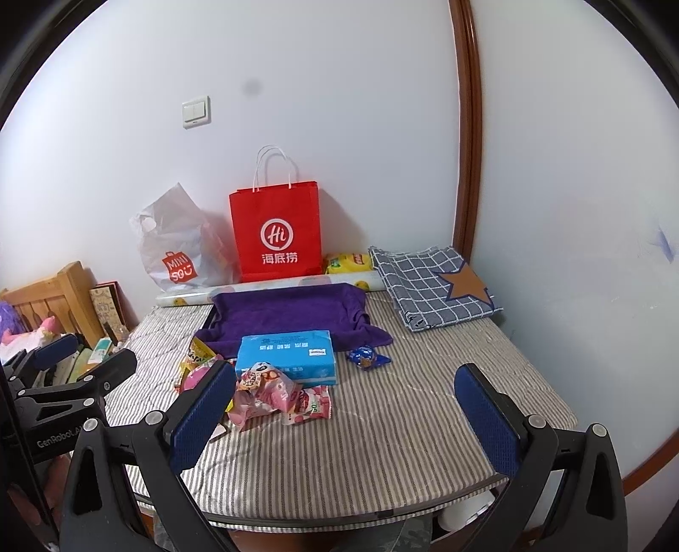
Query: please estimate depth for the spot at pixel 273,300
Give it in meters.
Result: around 0.630 meters
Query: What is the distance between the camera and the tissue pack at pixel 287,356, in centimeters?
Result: around 38.5 centimeters
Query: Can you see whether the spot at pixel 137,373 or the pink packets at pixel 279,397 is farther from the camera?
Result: the spot at pixel 137,373
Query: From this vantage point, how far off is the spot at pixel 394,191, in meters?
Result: around 0.729 meters
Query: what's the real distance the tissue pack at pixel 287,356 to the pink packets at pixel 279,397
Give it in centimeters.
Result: around 7.4 centimeters
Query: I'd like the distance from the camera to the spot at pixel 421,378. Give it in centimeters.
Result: around 41.6 centimeters
